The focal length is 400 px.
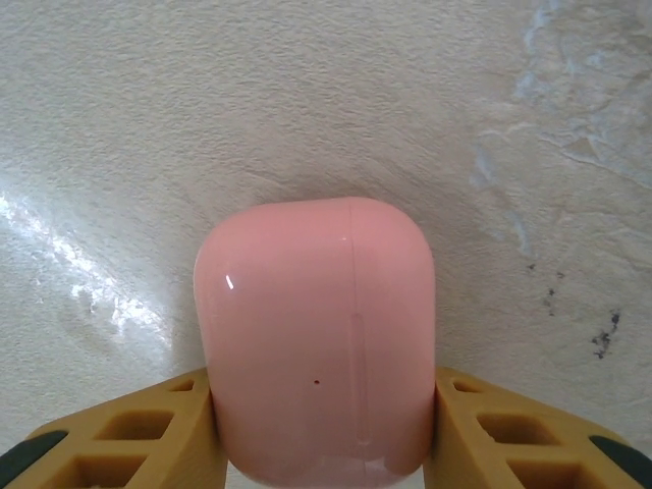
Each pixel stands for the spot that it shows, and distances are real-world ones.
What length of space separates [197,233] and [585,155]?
0.083 m

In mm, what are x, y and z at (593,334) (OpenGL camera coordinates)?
(62, -21, -92)

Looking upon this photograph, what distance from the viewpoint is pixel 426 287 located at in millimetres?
71

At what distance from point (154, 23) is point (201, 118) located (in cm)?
1.9

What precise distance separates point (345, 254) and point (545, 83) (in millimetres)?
54

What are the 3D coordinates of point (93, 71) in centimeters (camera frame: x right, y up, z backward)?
(-4.6, 3.4, -7.9)

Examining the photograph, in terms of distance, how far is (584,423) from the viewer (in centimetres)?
6.7

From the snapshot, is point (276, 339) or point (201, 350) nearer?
point (276, 339)

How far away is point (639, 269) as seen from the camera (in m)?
0.088

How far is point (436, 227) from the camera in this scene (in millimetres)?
86

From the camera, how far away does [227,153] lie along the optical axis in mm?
82

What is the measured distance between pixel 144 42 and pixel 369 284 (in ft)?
0.208

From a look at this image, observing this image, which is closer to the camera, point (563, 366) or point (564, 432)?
point (564, 432)

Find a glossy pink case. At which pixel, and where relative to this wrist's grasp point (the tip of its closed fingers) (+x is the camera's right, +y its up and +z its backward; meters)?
(317, 307), offset (-0.002, 0.023, 0.025)

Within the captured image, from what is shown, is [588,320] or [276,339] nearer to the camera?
[276,339]

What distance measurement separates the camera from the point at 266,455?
0.075 meters

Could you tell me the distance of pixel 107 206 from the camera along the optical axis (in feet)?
0.280

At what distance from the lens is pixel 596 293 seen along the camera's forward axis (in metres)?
0.090
